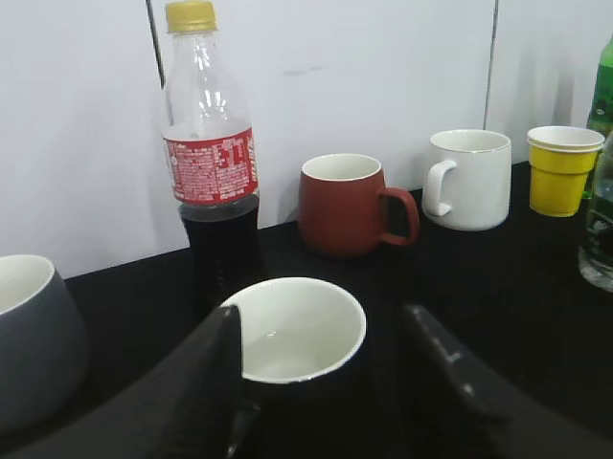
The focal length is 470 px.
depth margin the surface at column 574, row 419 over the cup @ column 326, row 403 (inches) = 2.4
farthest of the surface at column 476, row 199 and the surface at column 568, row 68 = surface at column 568, row 68
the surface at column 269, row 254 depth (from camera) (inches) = 18.4
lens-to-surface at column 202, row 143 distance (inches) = 11.9
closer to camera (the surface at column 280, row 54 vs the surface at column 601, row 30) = surface at column 280, row 54
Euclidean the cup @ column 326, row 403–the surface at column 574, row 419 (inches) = 6.2
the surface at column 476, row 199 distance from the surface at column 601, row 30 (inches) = 15.9
